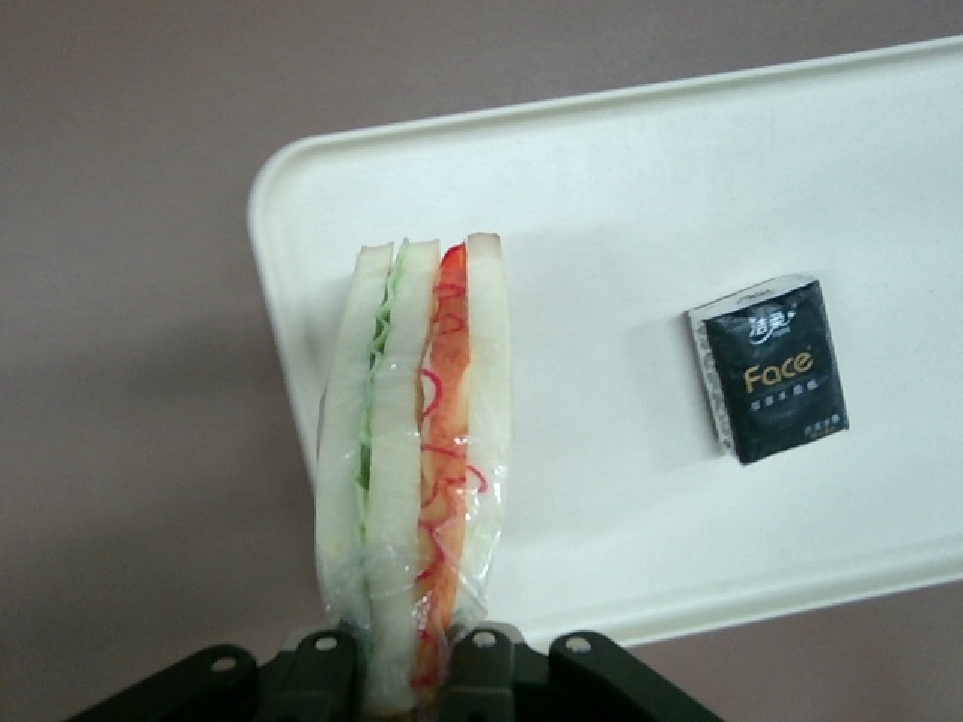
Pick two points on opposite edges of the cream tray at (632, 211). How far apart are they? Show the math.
True span ≈ 27.9 cm
Opposite edges: (599, 94), (684, 633)
Span in the image = √((684 - 599)² + (633 - 94)²) = 546 px
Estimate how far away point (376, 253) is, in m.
0.166
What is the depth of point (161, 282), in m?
0.260
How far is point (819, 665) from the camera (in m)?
0.331
